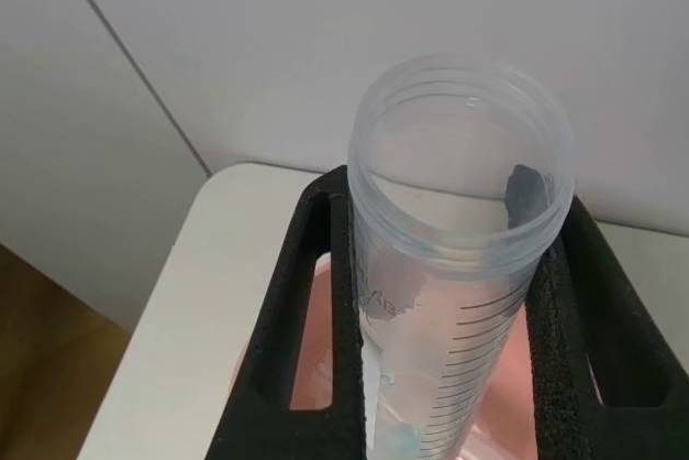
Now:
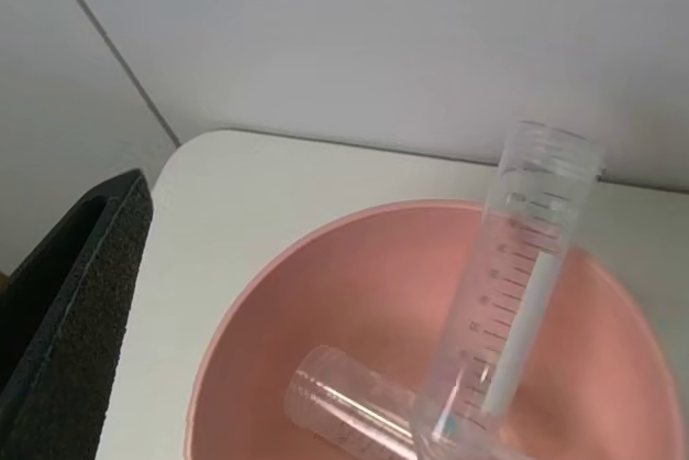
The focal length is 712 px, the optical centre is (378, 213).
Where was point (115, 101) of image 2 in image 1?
[154, 136]
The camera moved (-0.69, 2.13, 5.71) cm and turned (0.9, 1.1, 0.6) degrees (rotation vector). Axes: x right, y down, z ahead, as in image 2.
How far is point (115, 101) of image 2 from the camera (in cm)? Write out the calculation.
Match in image 1: (154, 136)
Lens distortion: small
With the camera's turn undone = (154, 136) rotated by (-0.9, -1.1, -0.6) degrees = (139, 149)
Shift in y = 149 − 101 = 48 px
Pixels from centre = 149 − 213 = -64 px
Depth = (focal length × move down − pixels from centre × move ahead) ÷ shift = (712 × 2.13 − (-64) × 5.71) ÷ 48 = (1516.56 − (-365.44)) ÷ 48 = 1882 ÷ 48 = 39.2 cm
